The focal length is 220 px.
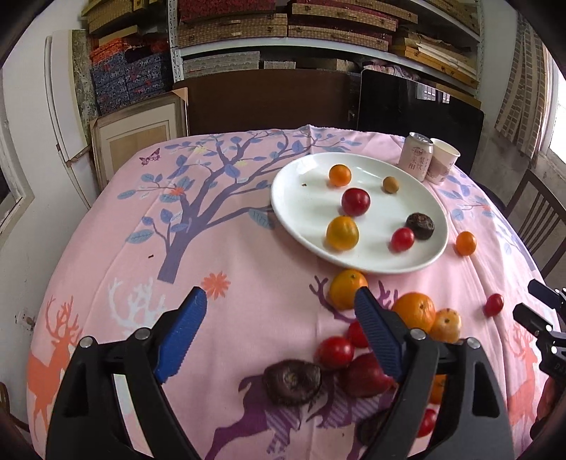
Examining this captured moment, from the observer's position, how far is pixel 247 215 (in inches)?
11.40

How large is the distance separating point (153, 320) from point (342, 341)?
181 millimetres

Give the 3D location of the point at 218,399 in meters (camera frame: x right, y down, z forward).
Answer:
(-0.051, 0.140, 0.138)

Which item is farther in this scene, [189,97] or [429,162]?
[189,97]

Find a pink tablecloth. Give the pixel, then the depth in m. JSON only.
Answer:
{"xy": [247, 255], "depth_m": 0.247}

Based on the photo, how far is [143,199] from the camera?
1.059ft

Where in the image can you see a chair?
(537,212)

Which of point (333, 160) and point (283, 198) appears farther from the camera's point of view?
point (333, 160)

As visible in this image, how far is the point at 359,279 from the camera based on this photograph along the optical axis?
7.20 inches

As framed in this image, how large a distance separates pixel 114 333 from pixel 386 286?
0.303 metres

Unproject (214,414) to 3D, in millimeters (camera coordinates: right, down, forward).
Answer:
(-54, 150, 128)

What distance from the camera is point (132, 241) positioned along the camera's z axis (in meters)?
0.254

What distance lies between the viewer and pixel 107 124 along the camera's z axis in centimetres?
81.9

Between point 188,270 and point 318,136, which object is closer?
point 188,270

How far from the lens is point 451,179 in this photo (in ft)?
1.253

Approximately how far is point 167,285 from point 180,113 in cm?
99.7

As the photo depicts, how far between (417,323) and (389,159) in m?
0.402

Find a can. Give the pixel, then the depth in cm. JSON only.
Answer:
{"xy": [417, 154], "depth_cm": 33.4}

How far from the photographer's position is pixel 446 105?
800 mm

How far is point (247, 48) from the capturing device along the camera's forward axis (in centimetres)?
78.8
